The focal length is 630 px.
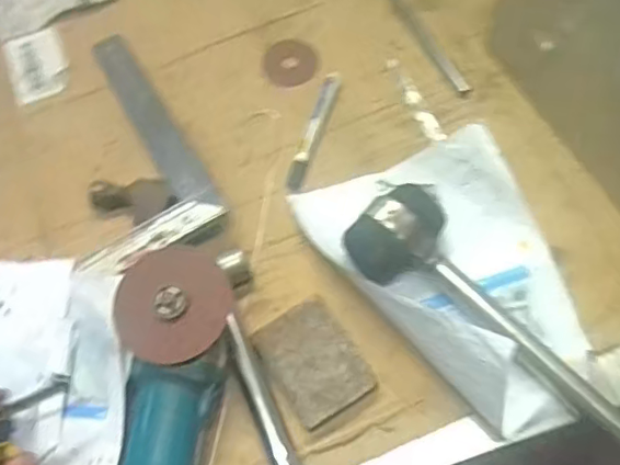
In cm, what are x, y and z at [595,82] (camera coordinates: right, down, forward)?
(28.5, -14.9, 63.2)

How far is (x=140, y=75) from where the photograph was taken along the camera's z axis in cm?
71.3

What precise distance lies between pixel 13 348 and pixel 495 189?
470 millimetres

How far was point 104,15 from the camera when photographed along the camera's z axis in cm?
75.6

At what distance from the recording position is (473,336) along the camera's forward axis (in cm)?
48.3

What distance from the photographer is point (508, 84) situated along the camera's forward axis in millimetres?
673

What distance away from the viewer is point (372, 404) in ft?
1.79

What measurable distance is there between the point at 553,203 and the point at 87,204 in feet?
1.54

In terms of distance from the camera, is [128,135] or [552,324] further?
[128,135]

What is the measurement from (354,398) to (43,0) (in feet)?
1.93

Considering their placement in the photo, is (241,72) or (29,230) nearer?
(29,230)

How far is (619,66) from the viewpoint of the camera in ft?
2.03

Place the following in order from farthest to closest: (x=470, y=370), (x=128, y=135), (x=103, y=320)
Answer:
(x=128, y=135) > (x=103, y=320) > (x=470, y=370)

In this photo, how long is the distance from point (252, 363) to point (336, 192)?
0.19 m

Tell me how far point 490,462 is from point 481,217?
0.85 m

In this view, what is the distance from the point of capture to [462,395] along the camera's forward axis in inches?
20.80

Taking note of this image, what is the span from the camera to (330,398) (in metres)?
0.54

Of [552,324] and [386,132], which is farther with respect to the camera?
[386,132]

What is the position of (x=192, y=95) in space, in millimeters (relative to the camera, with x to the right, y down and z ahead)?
(-129, -149, 692)

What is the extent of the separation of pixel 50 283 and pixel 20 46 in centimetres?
31.2

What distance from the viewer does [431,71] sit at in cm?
69.1

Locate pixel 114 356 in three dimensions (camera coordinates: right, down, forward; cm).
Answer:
(-16.4, 10.4, 53.0)

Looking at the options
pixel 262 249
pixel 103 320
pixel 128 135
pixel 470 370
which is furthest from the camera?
pixel 128 135
